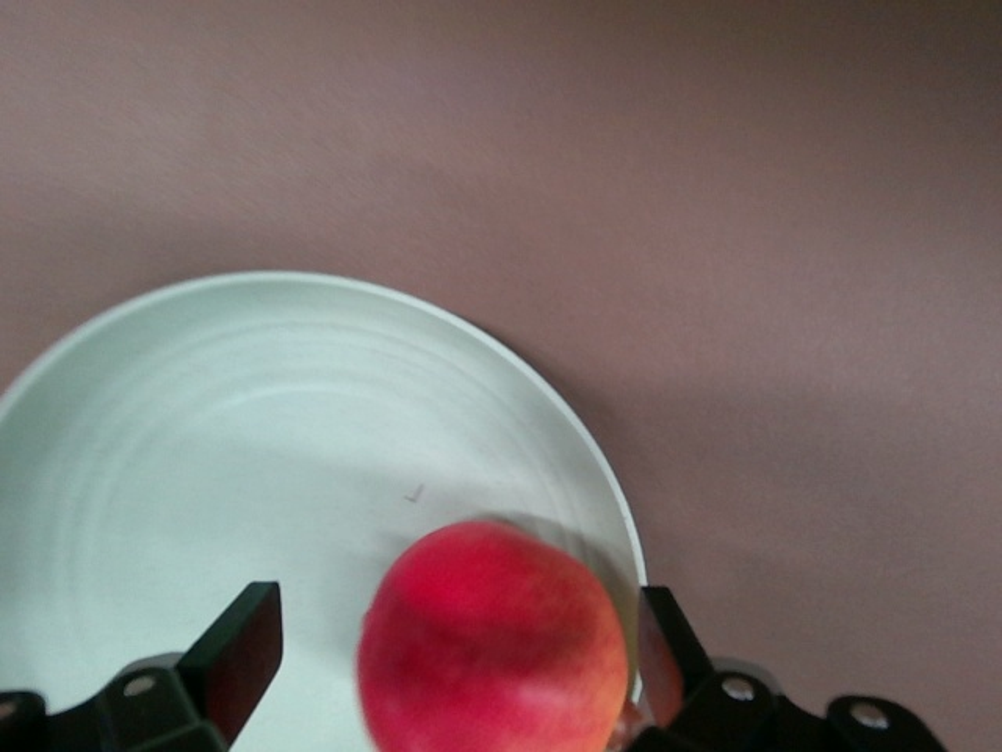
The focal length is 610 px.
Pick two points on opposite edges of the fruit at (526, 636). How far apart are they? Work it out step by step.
True span ≈ 7.5 cm
Opposite edges: (360, 636), (623, 636)
Apparent span = 623 - 360 = 263 px
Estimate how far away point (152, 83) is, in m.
0.193
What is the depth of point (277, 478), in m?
0.208
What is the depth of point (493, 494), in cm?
20.8
